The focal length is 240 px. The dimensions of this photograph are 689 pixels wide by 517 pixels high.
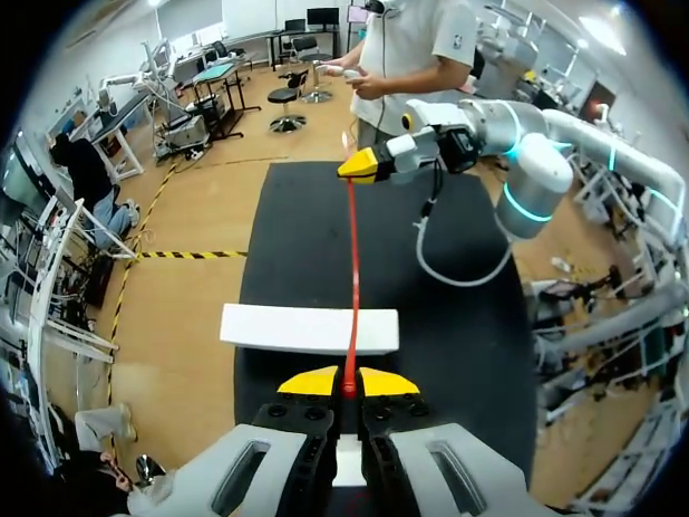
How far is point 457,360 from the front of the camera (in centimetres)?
41.3

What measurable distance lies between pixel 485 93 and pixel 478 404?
1.85 metres

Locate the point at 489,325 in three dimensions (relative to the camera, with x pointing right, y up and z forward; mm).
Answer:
(329, -150, 448)

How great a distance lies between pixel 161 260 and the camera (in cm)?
134.0

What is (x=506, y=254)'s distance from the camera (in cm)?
53.1

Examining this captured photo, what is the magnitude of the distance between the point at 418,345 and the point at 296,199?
1.483 feet

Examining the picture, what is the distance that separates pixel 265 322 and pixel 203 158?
223.6 cm

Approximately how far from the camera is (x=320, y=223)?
0.56 metres

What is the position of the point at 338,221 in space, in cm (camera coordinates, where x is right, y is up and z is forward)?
(-1.5, 8.8, 56.0)

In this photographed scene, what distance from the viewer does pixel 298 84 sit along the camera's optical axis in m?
1.56

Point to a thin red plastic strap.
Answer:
[352,260]

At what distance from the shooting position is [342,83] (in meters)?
2.67

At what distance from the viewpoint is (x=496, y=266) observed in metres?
0.52

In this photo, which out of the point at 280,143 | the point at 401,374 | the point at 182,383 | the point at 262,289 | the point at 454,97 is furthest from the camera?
the point at 280,143

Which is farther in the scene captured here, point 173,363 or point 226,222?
point 226,222

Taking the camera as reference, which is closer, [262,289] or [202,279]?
[262,289]

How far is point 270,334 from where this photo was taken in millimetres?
327

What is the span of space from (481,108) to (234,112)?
2.89m

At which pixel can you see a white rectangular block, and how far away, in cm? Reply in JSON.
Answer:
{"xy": [281, 327], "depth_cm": 33.2}
